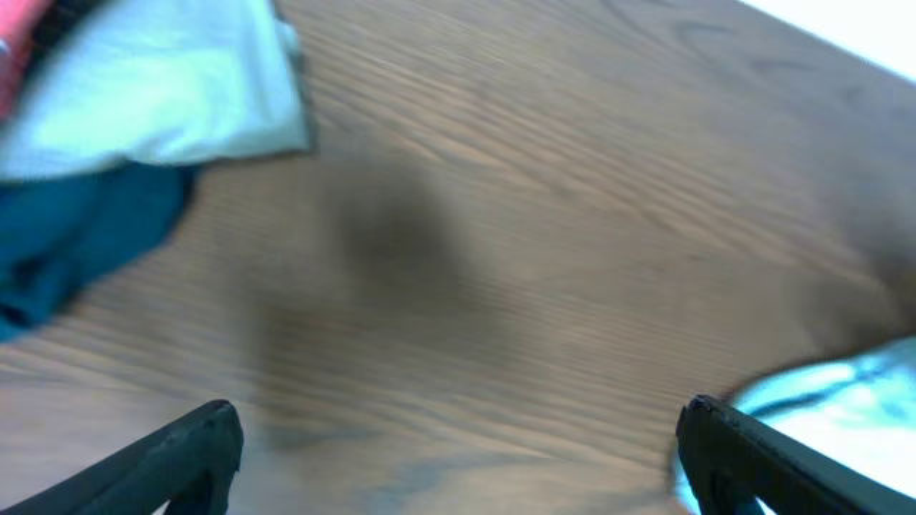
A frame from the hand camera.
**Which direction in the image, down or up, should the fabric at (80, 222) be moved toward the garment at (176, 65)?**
Up.

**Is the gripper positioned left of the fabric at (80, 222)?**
No.

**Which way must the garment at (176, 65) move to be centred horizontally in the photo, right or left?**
Right.

